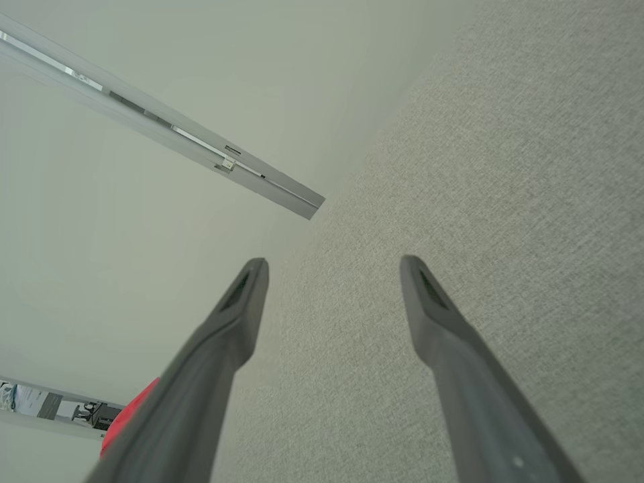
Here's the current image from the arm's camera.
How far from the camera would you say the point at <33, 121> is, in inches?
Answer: about 25.4 inches
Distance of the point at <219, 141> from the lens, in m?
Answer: about 0.712 meters
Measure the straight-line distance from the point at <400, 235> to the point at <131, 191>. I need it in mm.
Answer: about 708 millimeters
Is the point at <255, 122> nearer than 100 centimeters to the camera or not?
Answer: yes
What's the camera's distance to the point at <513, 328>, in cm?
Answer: about 15.9 centimeters
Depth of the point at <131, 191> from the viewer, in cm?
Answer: about 75.1 centimeters
